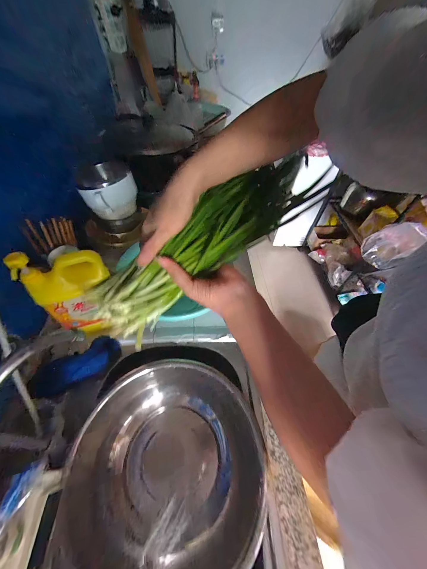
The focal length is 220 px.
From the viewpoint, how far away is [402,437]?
0.158 metres

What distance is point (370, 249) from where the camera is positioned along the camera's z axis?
3.300ft

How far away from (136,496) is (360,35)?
0.775m

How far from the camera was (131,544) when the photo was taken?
37.0 centimetres

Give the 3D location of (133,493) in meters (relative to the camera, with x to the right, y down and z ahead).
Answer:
(-0.158, 0.415, 0.426)

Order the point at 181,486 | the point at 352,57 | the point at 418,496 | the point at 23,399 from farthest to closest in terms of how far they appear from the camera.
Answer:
the point at 181,486
the point at 23,399
the point at 352,57
the point at 418,496

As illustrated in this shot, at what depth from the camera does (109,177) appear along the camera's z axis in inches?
24.31

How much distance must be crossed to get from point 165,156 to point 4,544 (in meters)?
0.829

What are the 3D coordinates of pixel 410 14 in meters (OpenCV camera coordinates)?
(0.207, -0.284, 0.226)

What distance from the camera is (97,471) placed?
1.366ft

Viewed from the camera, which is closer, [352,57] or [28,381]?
[352,57]

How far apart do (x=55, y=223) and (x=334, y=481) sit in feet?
1.929

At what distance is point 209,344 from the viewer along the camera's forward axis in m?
0.538

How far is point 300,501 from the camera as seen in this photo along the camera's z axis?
1.229ft

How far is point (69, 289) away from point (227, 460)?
445mm

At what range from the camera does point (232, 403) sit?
0.471 metres

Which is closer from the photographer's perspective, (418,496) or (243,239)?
(418,496)

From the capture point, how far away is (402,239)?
96.9cm

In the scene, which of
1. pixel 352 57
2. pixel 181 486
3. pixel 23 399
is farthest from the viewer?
pixel 181 486

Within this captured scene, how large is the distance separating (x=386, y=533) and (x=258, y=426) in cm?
34.9

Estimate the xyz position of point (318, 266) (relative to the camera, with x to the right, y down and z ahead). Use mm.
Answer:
(759, -132, 1562)

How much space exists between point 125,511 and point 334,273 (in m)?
1.493

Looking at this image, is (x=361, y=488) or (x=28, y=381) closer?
(x=361, y=488)
